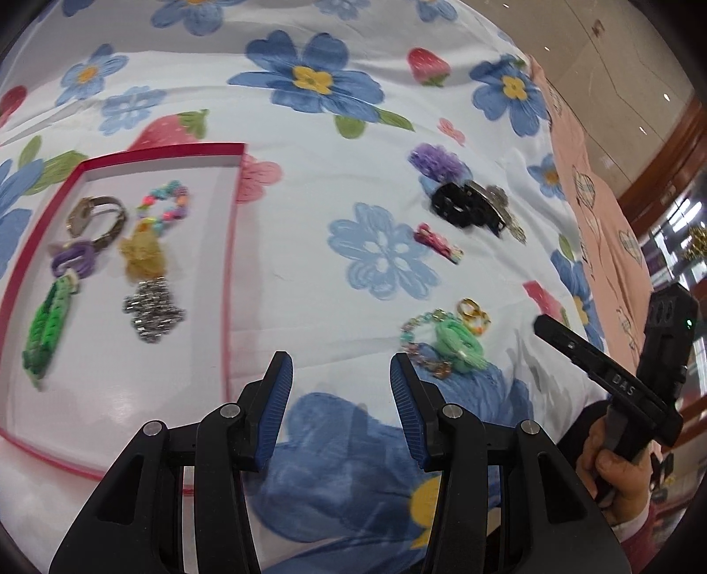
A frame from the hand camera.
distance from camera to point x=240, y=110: 28.4 cm
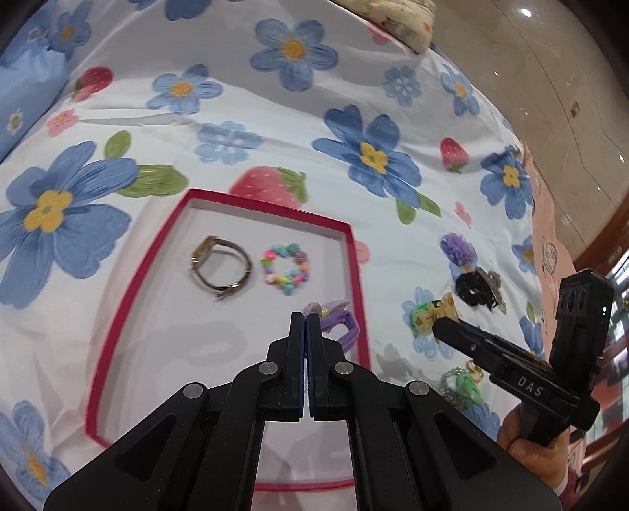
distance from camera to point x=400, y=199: 45.1 cm
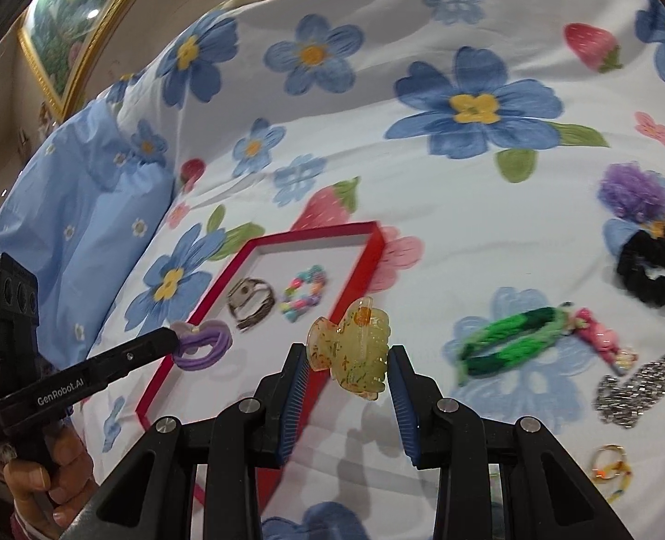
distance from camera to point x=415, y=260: 24.4 cm
